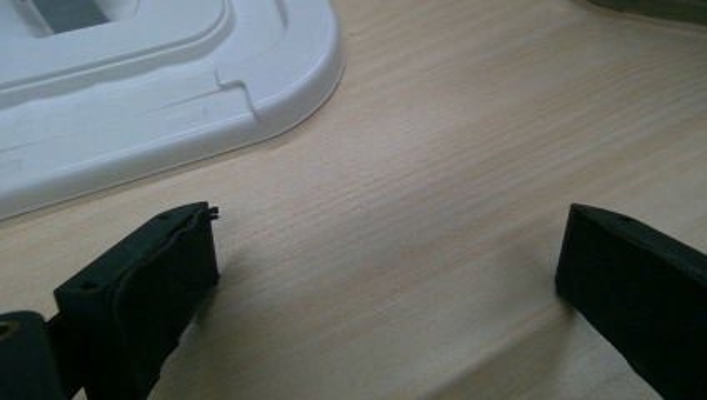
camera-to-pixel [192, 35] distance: 122 mm
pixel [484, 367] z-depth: 87 mm
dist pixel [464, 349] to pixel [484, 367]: 6 mm
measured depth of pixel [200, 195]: 108 mm
